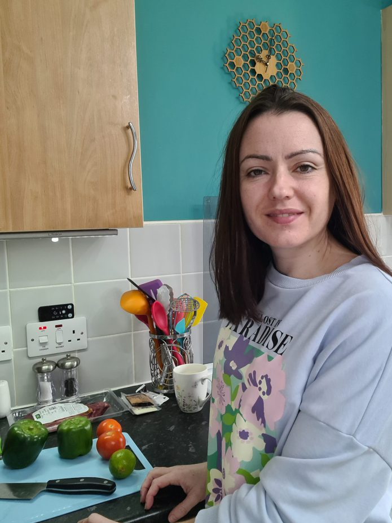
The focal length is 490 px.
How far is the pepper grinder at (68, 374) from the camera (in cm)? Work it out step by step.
Edge pixels: (67, 354), (67, 399)
Real size ≈ 13.5 cm
Size in the image = 399 - 354 = 45 px
Distance = focal length * real size / size in the image = 490 * 13.5 / 45 = 147.0 cm
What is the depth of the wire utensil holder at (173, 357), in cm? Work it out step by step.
Edge pixels: (171, 334), (171, 393)
Real size ≈ 18.3 cm
Size in the image = 393 - 334 = 59 px
Distance = focal length * real size / size in the image = 490 * 18.3 / 59 = 152.0 cm
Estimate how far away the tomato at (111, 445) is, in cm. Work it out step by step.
Edge pixels: (96, 445), (126, 445)
Real size ≈ 6.7 cm
Size in the image = 126 - 96 = 30 px
Distance = focal length * real size / size in the image = 490 * 6.7 / 30 = 109.4 cm
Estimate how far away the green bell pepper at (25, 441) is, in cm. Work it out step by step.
Edge pixels: (25, 419), (25, 468)
Real size ≈ 10.3 cm
Size in the image = 468 - 419 = 49 px
Distance = focal length * real size / size in the image = 490 * 10.3 / 49 = 103.0 cm
